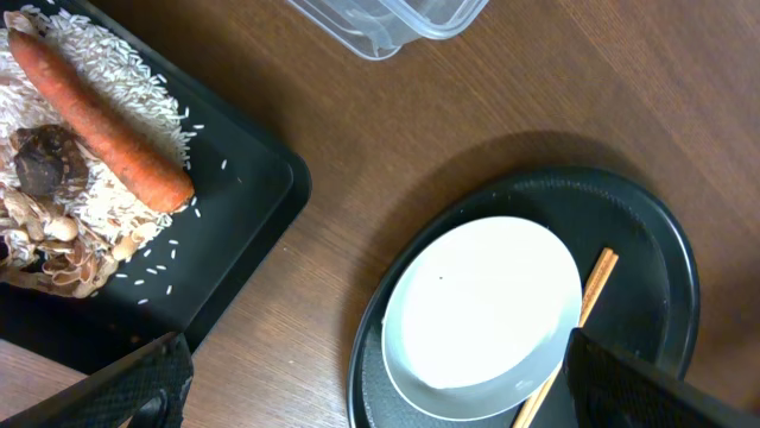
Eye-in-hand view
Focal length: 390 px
Operator: Camera distance of the white bowl? In centimeters, please.
Robot: The white bowl sits about 34.3 centimeters away.
Operator: Camera distance of the carrot? In centimeters, please.
Robot: The carrot sits about 22.7 centimeters away.
Operator: Before the grasp: does the white bowl fit within a 9 centimeters grip aperture? Yes or no?
Robot: No
